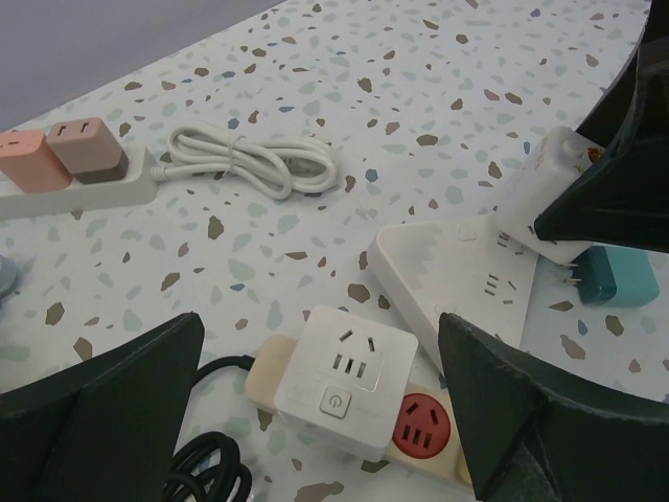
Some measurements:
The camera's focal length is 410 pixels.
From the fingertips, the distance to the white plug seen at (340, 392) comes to 6.2 centimetres.
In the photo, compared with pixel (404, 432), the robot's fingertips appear higher.
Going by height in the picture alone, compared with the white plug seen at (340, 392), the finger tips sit higher.
